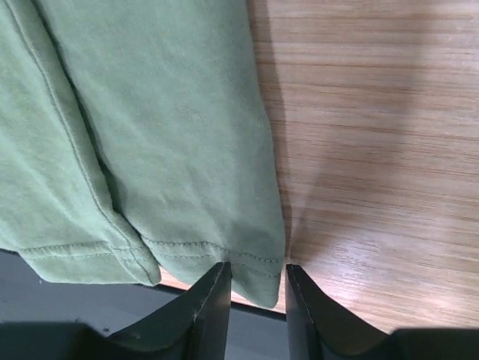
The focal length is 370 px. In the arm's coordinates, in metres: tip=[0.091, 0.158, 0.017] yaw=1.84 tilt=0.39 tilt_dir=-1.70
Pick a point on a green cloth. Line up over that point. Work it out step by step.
Green cloth: at (117, 154)
Where the gripper would land: (255, 269)
Offset right in the image ~ -0.055 m
Offset up in the image ~ 0.041 m
Image right, in the arm's axes = (cos(yaw), sin(yaw)) = (cos(1.84), sin(1.84)) = (-0.266, 0.964)
Image up, in the arm's axes = (-sin(yaw), cos(yaw)) = (-0.964, -0.266)
Move = offset right * image right + offset up * image up = -0.055 * (-0.266, 0.964) + 0.041 * (-0.964, -0.266) = (-0.025, -0.064) m
Goal = tip + move = (0.091, 0.158) + (-0.025, -0.064) = (0.066, 0.094) m
Length of the move = sqrt((-0.025)**2 + (-0.064)**2) = 0.069 m
Lined up to begin with (within 0.02 m)? 0.069 >= 0.02, so no
